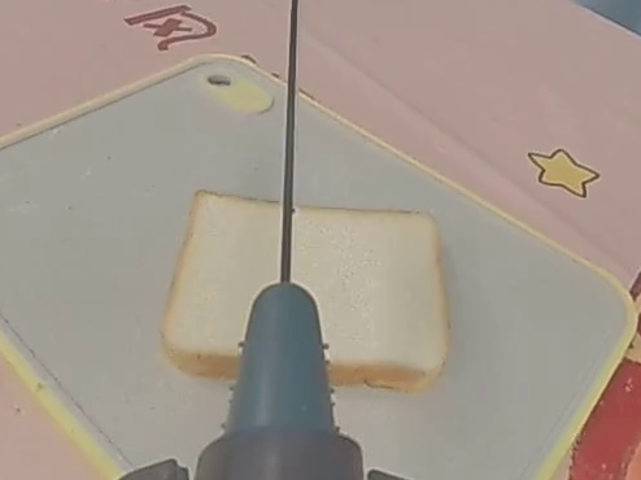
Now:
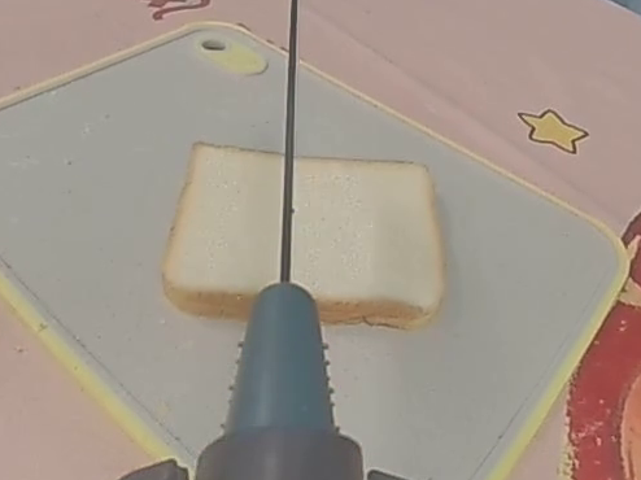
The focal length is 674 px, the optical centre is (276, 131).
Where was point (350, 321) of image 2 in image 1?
[353, 382]
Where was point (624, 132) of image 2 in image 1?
[636, 173]
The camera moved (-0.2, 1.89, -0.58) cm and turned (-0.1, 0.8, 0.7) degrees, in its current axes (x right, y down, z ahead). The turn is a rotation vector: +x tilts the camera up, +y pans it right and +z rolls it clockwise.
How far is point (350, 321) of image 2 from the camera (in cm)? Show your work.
Match in image 1: (353, 382)
Lens distortion: too large to triangulate
Depth ≈ 21.8 cm
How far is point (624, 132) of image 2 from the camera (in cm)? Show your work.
Match in image 1: (636, 173)
Lens distortion: too large to triangulate
Depth ≈ 34.6 cm
